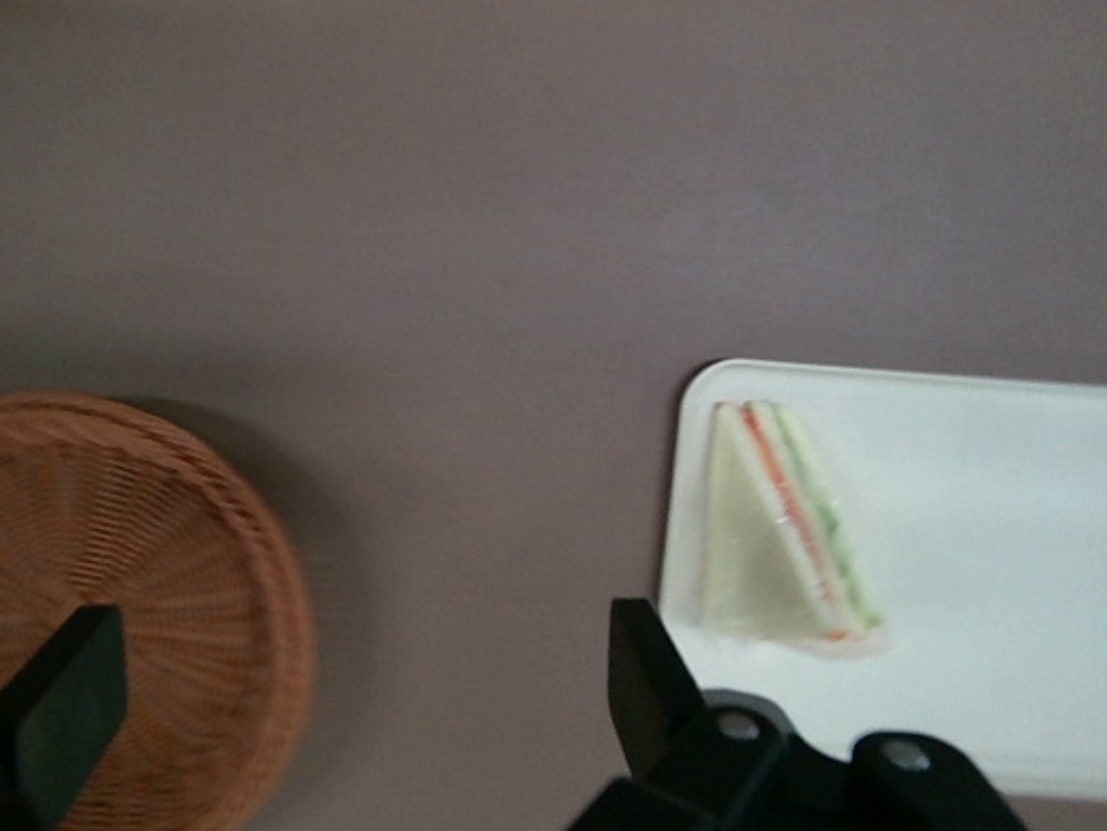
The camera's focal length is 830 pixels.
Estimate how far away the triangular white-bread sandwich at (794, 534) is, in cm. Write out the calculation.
Real size ≈ 13.8 cm
Edge pixels: (790, 639), (799, 423)
Size in the image = √((799 − 790)² + (639 − 423)²) = 216 px
Depth = focal length × real size / size in the image = 830 × 13.8 / 216 = 53.0 cm
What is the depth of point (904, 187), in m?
0.508
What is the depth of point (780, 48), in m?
0.502
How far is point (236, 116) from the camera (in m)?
0.499
